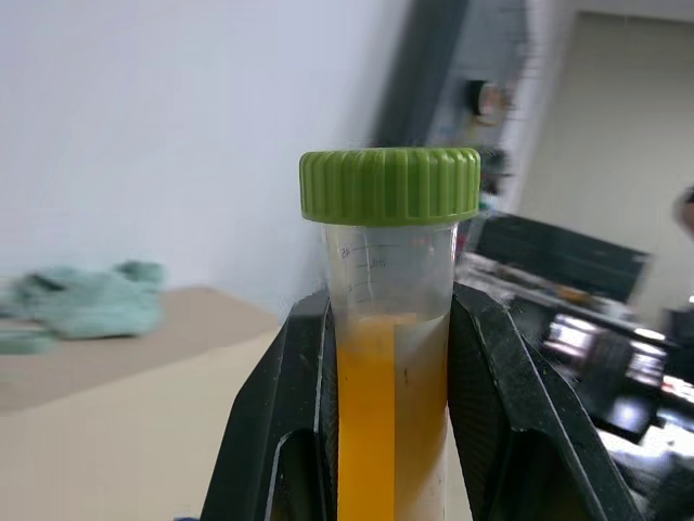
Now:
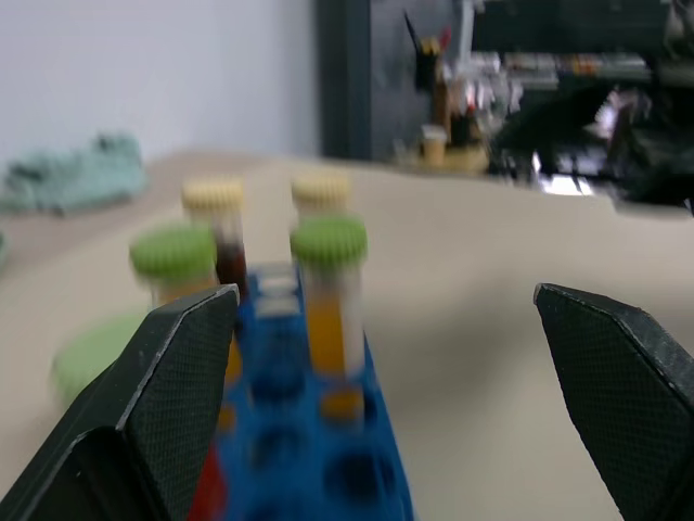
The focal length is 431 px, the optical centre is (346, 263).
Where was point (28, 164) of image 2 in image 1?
[54, 278]
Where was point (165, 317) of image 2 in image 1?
on the gripper
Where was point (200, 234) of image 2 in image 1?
out of view
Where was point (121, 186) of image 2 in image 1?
[135, 319]
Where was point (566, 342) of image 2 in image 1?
on the gripper
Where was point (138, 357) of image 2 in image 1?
on the gripper
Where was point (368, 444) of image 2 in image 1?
out of view
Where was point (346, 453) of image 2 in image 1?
out of view
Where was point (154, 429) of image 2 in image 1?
on the gripper
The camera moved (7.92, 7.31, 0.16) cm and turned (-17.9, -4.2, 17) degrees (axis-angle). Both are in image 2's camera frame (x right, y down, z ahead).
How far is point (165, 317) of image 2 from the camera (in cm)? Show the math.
In image 1: it moves with the camera, so can't triangulate
Depth ≈ 7.5 cm
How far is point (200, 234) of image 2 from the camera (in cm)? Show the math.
In image 1: out of view, so can't triangulate
Depth ≈ 18.3 cm
